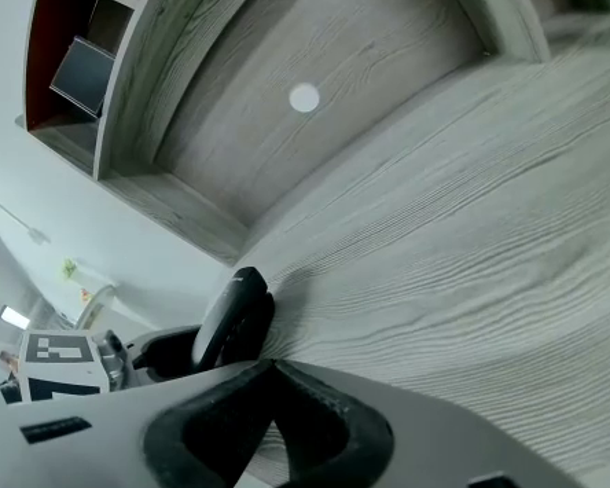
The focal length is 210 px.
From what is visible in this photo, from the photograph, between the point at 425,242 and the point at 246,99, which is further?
the point at 246,99

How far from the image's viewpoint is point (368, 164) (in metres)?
0.272

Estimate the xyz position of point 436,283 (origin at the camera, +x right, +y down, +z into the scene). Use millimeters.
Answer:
(87, 25, 126)

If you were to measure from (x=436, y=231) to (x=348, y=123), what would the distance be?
0.273 m

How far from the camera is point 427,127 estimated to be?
22.2 centimetres

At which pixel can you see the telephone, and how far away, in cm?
(231, 315), 19.2 cm

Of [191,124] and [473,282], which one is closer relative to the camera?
[473,282]

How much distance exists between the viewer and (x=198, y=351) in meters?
0.177

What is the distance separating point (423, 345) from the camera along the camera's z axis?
109 millimetres

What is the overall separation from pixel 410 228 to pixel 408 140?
0.455 ft

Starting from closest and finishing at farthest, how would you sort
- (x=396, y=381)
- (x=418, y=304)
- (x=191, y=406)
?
(x=191, y=406), (x=396, y=381), (x=418, y=304)

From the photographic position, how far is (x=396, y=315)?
13.4 centimetres

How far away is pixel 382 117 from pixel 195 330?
42.5 centimetres

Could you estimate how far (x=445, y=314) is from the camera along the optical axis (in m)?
0.111

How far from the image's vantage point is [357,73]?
27.5cm

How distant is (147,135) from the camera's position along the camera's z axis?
0.321 m

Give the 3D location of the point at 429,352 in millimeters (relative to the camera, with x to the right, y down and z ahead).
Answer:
(74, 62, 105)

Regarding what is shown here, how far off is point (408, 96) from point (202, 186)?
1.443 ft
